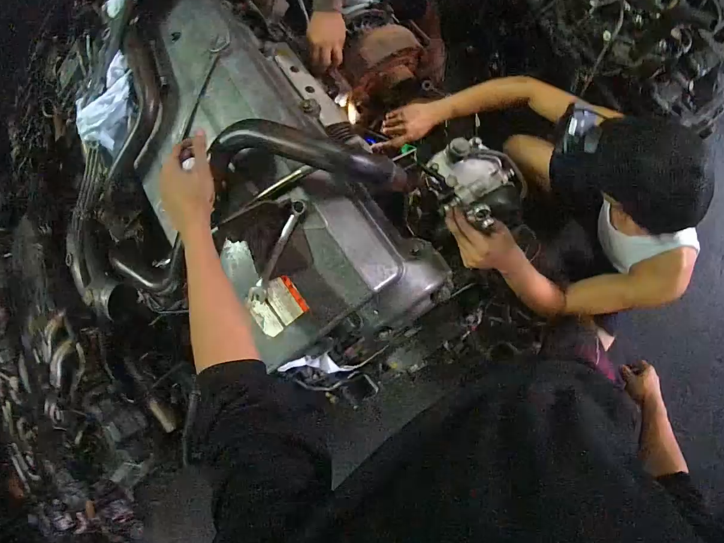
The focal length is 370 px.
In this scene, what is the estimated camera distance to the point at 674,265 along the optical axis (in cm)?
51.6

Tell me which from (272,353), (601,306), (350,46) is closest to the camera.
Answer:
(272,353)

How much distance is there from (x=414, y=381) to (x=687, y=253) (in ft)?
2.602

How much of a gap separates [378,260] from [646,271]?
0.536m

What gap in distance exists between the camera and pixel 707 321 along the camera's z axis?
99.5cm

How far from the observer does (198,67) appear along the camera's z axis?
540mm

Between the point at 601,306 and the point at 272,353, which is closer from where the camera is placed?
the point at 272,353

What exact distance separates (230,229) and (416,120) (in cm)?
45.6

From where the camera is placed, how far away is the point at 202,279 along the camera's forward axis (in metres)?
0.435

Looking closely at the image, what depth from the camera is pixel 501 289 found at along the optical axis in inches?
34.11

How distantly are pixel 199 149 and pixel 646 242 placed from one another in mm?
780

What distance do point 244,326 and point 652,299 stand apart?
2.444ft

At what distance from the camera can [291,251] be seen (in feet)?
1.709

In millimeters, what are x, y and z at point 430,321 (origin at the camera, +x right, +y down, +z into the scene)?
(180, 131, 952)

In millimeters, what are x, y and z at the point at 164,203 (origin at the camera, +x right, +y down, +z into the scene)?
(-324, -109, 528)

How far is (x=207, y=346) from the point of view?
1.344 ft

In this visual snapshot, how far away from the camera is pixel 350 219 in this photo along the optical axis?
20.51 inches

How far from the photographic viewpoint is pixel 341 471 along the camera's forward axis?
121.1cm

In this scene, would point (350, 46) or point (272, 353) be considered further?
point (350, 46)

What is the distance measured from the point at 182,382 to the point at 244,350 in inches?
31.76

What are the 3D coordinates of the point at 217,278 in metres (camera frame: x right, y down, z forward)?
(-0.188, 0.008, 0.449)

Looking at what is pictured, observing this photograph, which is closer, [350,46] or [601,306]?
[601,306]

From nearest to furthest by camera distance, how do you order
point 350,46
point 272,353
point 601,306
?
point 272,353 < point 601,306 < point 350,46
